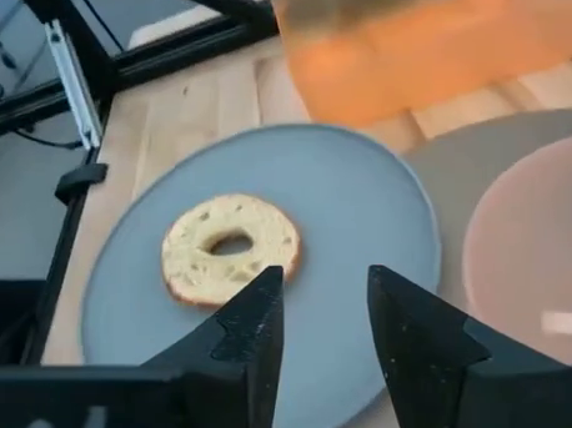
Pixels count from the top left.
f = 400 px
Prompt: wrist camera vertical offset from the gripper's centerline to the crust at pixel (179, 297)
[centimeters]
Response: down 9.6 cm

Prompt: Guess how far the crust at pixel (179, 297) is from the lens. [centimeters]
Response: 27.4 cm

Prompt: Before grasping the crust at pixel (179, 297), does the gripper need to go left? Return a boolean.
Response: true

